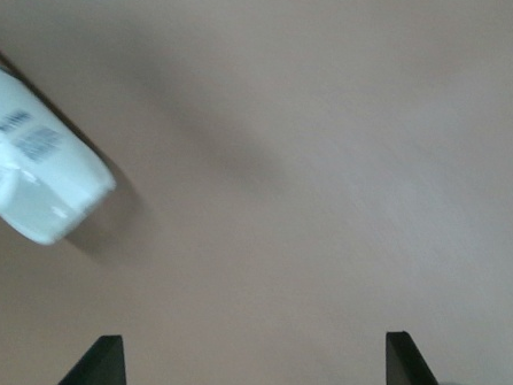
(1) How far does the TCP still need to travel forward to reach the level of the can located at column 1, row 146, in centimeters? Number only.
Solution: 14.4
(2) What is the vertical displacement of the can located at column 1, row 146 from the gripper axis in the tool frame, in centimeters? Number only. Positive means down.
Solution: -6.5
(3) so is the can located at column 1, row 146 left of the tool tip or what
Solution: yes
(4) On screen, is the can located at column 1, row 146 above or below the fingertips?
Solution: above
